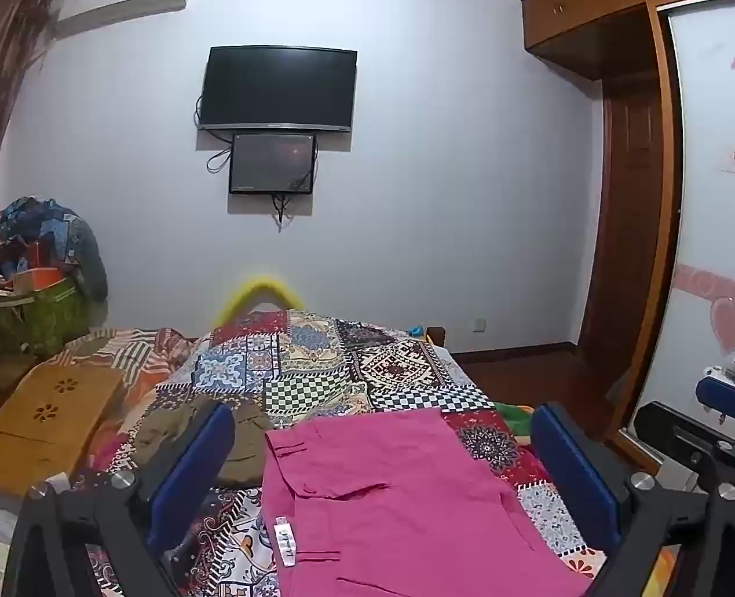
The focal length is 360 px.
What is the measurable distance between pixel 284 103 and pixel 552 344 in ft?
7.551

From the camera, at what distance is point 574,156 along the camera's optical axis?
1949mm

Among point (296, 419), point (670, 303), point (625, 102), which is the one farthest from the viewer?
point (625, 102)

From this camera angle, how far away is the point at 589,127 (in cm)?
192.2

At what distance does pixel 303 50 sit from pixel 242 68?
0.988 feet

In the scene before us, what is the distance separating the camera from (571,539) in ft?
1.066

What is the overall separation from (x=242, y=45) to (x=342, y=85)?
54.3 cm

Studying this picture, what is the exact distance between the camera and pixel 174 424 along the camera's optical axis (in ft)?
1.779

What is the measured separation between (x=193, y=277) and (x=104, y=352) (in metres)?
0.767

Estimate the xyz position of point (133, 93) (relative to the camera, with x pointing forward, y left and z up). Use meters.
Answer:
(1.285, 1.195, 1.034)

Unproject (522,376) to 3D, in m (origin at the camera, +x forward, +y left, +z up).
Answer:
(2.004, -0.951, -0.477)

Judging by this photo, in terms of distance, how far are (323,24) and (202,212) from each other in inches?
44.96

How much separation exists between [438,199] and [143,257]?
5.139 feet

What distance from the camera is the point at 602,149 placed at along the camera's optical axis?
74.87 inches

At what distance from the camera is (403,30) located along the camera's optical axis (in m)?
1.508

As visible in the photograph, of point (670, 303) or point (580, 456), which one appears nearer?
point (580, 456)

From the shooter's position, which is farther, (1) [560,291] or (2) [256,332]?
(1) [560,291]

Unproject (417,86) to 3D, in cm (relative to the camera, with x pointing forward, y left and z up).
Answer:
(161.9, -25.3, 111.5)

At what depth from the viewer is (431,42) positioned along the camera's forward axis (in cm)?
155.7

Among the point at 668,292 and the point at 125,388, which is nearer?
the point at 125,388

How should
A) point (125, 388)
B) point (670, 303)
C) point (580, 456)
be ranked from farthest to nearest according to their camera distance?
1. point (670, 303)
2. point (125, 388)
3. point (580, 456)

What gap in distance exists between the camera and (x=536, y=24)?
1.495m

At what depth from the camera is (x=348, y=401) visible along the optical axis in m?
0.636
